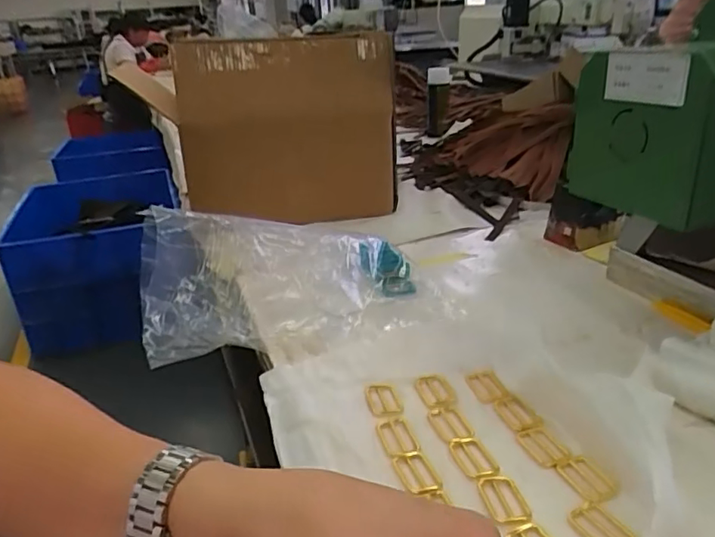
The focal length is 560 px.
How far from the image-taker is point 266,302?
2.525ft

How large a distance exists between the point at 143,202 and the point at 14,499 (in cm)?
251.5

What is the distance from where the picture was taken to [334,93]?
3.170 feet

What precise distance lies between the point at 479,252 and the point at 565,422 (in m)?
0.420

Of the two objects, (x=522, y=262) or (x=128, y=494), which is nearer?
(x=128, y=494)

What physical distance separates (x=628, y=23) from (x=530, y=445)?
2.107m

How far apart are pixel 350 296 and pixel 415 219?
372mm

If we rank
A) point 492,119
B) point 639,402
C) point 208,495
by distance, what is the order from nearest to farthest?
point 208,495 → point 639,402 → point 492,119

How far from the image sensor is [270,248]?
67.4 cm

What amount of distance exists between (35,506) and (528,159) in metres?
1.027

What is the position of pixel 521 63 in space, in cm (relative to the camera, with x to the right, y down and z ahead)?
(70.8, -88.1, 242.3)

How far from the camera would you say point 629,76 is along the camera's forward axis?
1.643ft

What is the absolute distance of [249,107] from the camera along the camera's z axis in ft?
3.285

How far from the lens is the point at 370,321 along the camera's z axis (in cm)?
68.9

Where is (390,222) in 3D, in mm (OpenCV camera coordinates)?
(61, -84, 1037)

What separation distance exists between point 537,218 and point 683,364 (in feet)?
1.507

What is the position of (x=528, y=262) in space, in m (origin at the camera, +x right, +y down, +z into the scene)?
(0.254, -0.008, 0.836)

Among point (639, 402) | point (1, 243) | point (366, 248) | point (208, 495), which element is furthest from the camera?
point (1, 243)

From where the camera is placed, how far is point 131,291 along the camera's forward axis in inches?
78.00

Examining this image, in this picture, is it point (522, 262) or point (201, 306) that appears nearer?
point (201, 306)

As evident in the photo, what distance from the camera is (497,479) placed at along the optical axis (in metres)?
0.450

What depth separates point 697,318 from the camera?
2.131 feet

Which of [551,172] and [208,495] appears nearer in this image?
[208,495]
